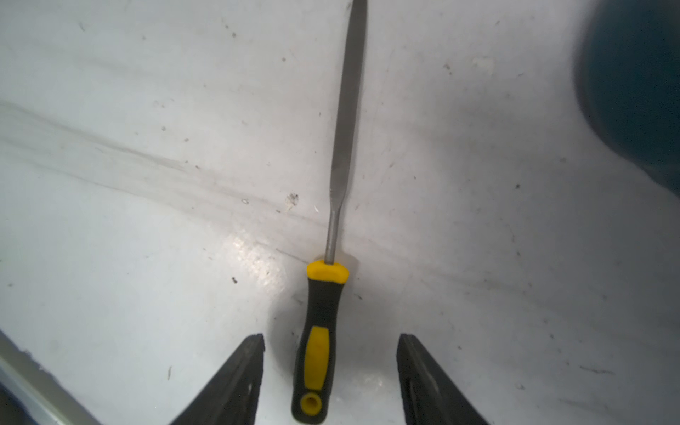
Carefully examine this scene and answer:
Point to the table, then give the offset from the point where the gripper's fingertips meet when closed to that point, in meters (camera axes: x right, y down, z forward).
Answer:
(128,276), offset (-0.092, -0.024, 0.011)

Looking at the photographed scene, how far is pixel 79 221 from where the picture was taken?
106 mm

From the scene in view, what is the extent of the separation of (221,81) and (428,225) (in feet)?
0.341

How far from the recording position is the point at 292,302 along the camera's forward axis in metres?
0.104

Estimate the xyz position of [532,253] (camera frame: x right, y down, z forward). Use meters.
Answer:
(0.082, 0.015, 0.097)

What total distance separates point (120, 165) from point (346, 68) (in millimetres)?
106

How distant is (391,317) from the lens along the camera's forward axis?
0.336 ft

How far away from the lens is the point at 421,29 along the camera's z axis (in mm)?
96

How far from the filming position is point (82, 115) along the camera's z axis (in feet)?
0.342

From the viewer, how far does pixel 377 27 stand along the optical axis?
0.316 feet

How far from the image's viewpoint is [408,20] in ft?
0.314

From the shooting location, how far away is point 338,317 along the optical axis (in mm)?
104

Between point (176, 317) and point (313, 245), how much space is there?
0.227ft

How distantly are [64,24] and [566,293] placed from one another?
23.8 cm

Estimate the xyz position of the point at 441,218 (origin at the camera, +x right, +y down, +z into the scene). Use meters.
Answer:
(0.045, 0.002, 0.099)
